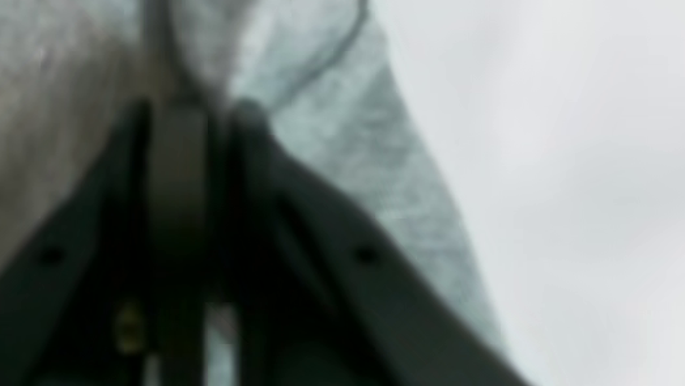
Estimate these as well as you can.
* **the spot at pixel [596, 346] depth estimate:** 17.9 cm
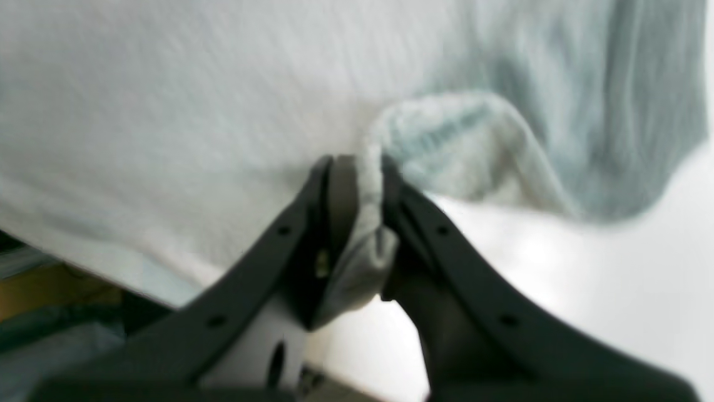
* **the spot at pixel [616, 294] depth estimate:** 14.5 cm
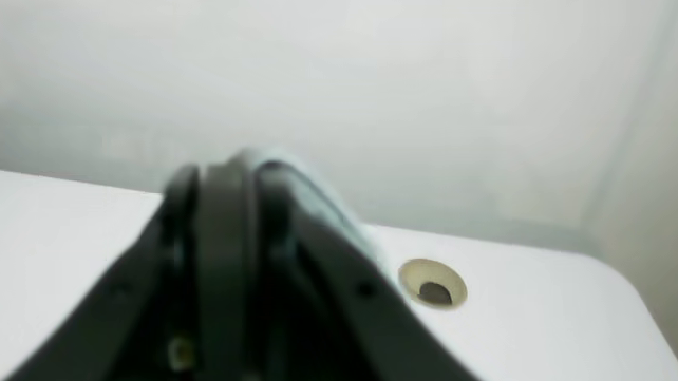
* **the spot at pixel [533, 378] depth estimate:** 52.0 cm
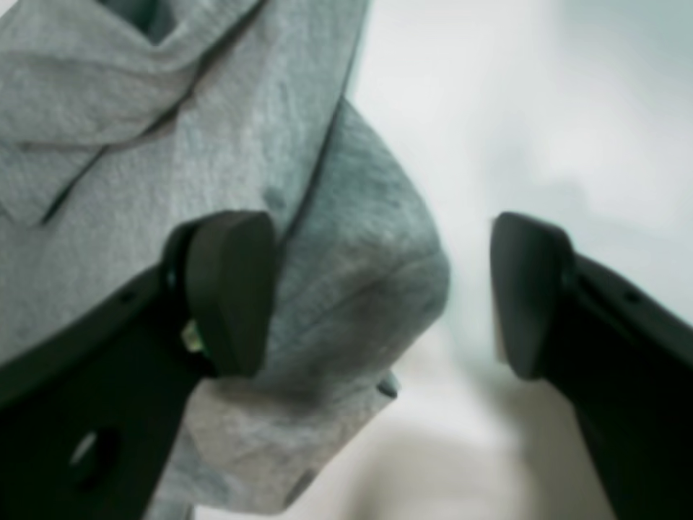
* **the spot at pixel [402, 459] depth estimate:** 12.6 cm
